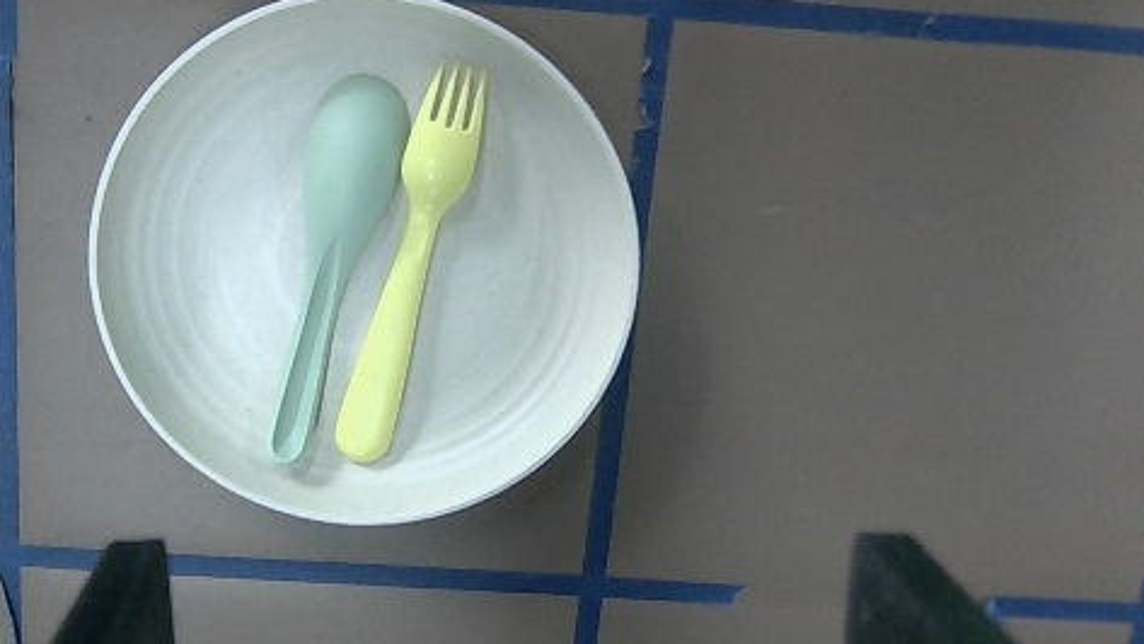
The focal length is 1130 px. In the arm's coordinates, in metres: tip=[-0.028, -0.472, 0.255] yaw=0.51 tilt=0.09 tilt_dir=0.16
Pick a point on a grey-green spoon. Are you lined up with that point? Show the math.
Grey-green spoon: pixel (325, 236)
Where the gripper would land: (411, 228)
Gap right in the image ≈ -0.032 m
Gap up in the image ≈ -0.002 m
Image right, in the arm's axes = (cos(yaw), sin(yaw)) = (cos(0.51), sin(0.51)) = (0.873, 0.488)
Image up, in the arm's axes = (-sin(yaw), cos(yaw)) = (-0.488, 0.873)
Move = gap right * image right + gap up * image up = -0.032 * (0.873, 0.488) + (-0.002) * (-0.488, 0.873) = (-0.027, -0.017) m
Target = tip + move = (-0.028, -0.472) + (-0.027, -0.017) = (-0.055, -0.489) m
Distance to move = sqrt((-0.027)^2 + (-0.017)^2) = 0.032 m
Lined up (within 0.02 m)? 0.032 >= 0.02, so no
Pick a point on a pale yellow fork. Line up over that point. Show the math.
Pale yellow fork: pixel (409, 301)
Where the gripper would land: (411, 228)
Gap right in the image ≈ -0.002 m
Gap up in the image ≈ -0.028 m
Image right, in the arm's axes = (cos(yaw), sin(yaw)) = (cos(0.51), sin(0.51)) = (0.873, 0.488)
Image up, in the arm's axes = (-sin(yaw), cos(yaw)) = (-0.488, 0.873)
Move = gap right * image right + gap up * image up = -0.002 * (0.873, 0.488) + (-0.028) * (-0.488, 0.873) = (0.012, -0.025) m
Target = tip + move = (-0.028, -0.472) + (0.012, -0.025) = (-0.016, -0.497) m
Distance to move = sqrt(0.012^2 + (-0.025)^2) = 0.028 m
Lined up before moving (within 0.02 m)? 0.028 >= 0.02, so no
